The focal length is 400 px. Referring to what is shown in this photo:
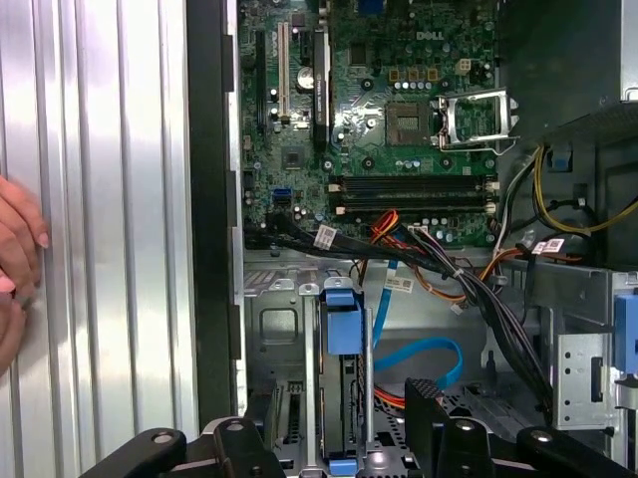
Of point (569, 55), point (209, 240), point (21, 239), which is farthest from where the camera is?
point (21, 239)

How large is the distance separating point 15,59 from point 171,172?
0.185 m

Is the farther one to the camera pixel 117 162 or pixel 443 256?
pixel 117 162

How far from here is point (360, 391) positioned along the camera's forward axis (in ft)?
0.821

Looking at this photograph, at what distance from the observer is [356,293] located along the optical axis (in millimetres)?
249

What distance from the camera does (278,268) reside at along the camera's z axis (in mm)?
384

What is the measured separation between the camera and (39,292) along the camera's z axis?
0.387 m

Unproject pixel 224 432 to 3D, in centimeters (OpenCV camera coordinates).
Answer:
(-2.4, 5.0, 10.4)

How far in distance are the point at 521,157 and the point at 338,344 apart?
0.280m

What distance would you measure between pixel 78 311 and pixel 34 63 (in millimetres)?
245

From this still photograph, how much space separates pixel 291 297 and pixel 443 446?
29.3 centimetres

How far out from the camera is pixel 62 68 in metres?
0.380

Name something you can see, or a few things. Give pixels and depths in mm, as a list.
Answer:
- disk (341,388): 247 mm

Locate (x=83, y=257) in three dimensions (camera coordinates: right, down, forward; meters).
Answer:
(-0.230, 0.014, 0.387)

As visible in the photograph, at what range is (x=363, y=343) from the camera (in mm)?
251

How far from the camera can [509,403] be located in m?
0.366

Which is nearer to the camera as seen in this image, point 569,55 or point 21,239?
point 569,55

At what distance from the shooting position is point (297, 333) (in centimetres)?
39.2
